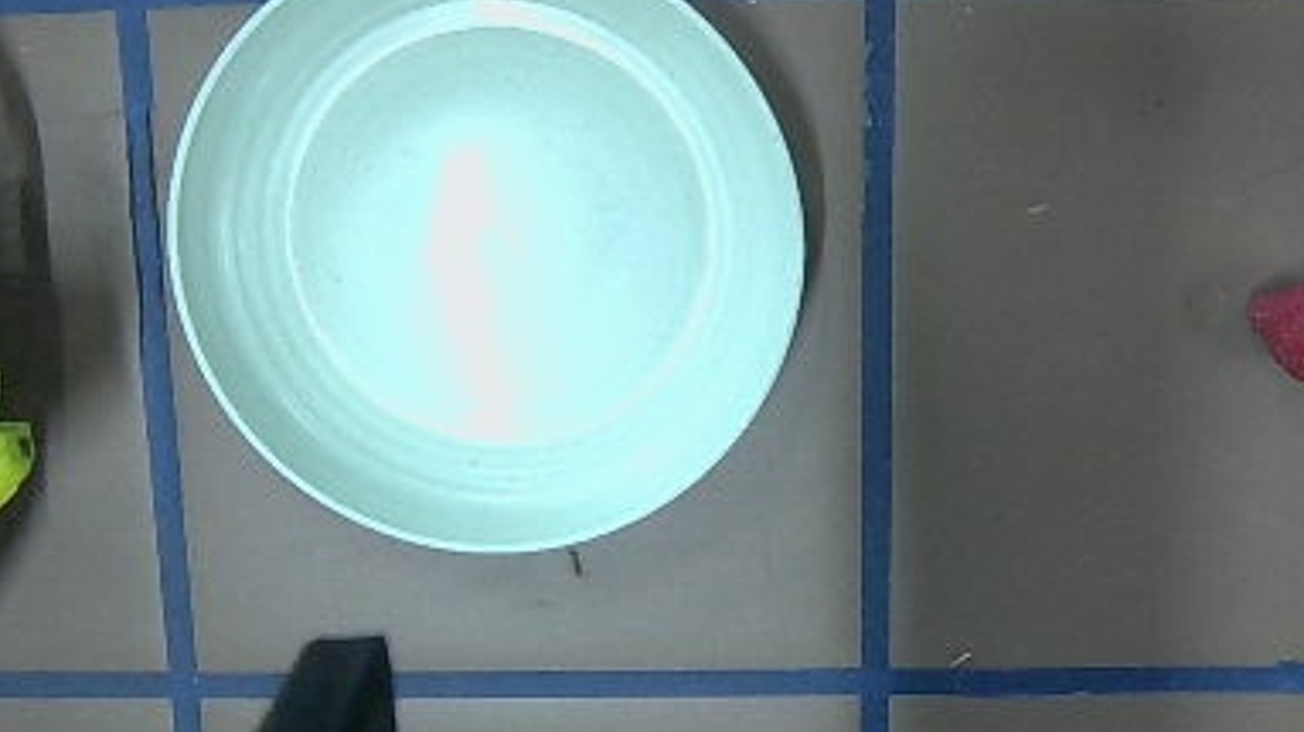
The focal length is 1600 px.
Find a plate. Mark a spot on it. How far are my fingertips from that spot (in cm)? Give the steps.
Where the fingertips would meet: at (870, 664), depth ≈ 15.9 cm
Plate: at (491, 216), depth ≈ 51.0 cm
Forward = object depth − fingertip depth = 51.0 − 15.9 = 35.1 cm
Right of the fingertips ≈ -9.6 cm
Down from the fingertips ≈ -5.8 cm
Straight-line distance = √(forward² + right² + down²) = √(35.1² + (-9.6)² + (-5.8)²) = 36.8 cm
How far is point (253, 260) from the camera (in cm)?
50.8
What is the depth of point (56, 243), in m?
0.520
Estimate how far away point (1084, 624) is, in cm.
54.0
